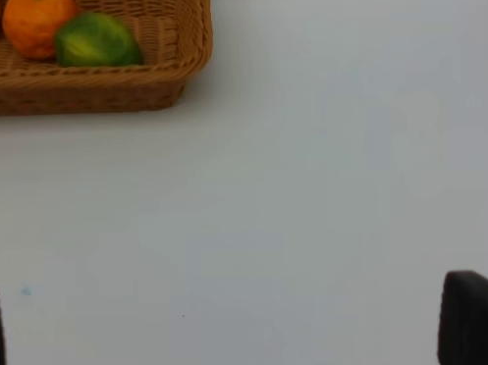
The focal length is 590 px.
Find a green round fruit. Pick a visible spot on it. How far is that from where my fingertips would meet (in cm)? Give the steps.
Where the fingertips would meet: at (222, 310), depth ~ 12.0 cm
Green round fruit: at (95, 38), depth ~ 50.6 cm
Ahead = object depth - fingertip depth = 50.6 - 12.0 = 38.6 cm
Right of the fingertips ~ -9.3 cm
Down from the fingertips ~ -13.3 cm
Total distance = sqrt(ahead**2 + right**2 + down**2) = sqrt(38.6**2 + (-9.3)**2 + (-13.3)**2) = 41.9 cm
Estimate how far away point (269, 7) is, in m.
0.653
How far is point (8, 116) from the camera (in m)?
0.548
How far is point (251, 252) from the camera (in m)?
0.439
